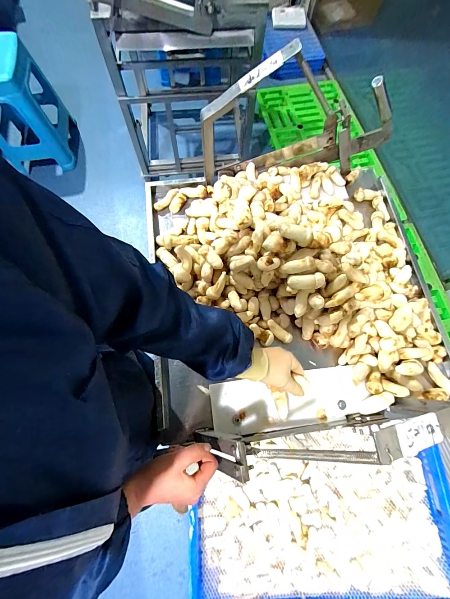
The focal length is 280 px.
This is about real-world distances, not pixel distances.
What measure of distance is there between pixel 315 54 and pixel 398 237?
1700 mm

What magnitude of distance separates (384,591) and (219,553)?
1.206 feet

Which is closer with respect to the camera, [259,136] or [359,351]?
[359,351]

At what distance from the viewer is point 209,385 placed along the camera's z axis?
1.775 ft

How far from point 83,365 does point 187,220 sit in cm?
51.8

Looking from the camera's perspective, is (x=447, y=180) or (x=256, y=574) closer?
(x=256, y=574)

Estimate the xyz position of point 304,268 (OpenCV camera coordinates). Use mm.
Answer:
(140, -56, 489)

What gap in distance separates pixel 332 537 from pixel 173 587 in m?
0.798

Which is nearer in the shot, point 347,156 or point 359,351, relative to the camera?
point 359,351

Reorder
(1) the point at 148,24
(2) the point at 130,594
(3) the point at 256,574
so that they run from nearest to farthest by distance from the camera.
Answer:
(3) the point at 256,574 < (1) the point at 148,24 < (2) the point at 130,594

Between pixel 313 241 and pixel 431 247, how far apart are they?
1.257m

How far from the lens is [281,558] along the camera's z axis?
2.038 feet

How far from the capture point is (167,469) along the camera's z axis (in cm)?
35.3

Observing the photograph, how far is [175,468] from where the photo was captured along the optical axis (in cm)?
35.4

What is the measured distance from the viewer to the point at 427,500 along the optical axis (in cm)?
66.4

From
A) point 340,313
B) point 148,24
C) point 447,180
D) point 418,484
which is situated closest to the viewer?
point 340,313

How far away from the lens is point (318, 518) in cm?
64.7

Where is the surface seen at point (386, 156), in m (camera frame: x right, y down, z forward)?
(0.888, -0.789, 1.517)

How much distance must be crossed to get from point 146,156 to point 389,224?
4.162ft

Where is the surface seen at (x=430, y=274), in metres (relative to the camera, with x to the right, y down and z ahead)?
(1.011, -0.125, 1.355)

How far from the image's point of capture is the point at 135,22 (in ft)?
3.013

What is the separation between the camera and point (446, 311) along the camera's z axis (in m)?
1.312

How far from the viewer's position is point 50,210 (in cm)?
20.3
